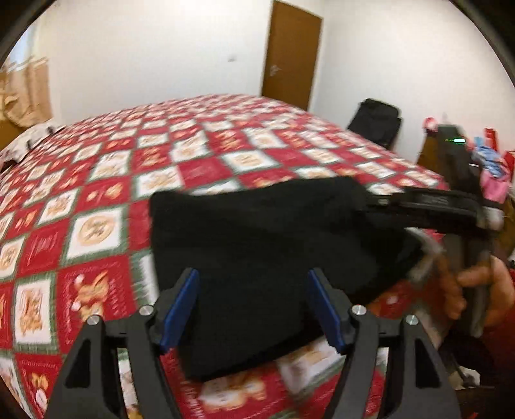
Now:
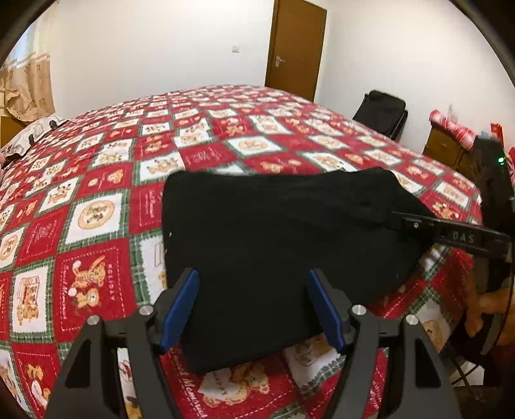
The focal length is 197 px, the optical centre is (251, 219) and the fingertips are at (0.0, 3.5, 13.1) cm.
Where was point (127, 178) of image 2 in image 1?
[126, 193]
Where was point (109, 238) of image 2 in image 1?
[110, 254]
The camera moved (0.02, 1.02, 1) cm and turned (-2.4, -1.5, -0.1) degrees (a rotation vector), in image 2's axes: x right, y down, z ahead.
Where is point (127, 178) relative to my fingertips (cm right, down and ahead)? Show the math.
Match in image 1: (126, 193)
Lens distortion: too large to triangulate
Depth ~ 24.6 cm
Right of the camera ~ -18.4 cm
Down from the camera ~ -6.1 cm
From the fingertips = (right, down, depth) - fingertips = (-18.4, -6.1, 24.6) - (0.0, 3.5, 13.1) = (-18.4, -9.6, 11.5) cm
If I closed now, would that point be between the fingertips? no
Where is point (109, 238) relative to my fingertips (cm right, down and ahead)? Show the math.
Match in image 1: (110, 254)
Lens distortion: too large to triangulate
Depth ~ 16.2 cm
Right of the camera ~ -14.5 cm
Down from the camera ~ 1.9 cm
From the fingertips = (right, down, depth) - fingertips = (-14.5, 1.9, 16.2) - (0.0, 3.5, 13.1) = (-14.5, -1.6, 3.1) cm
If I closed now, would that point be between the fingertips? no
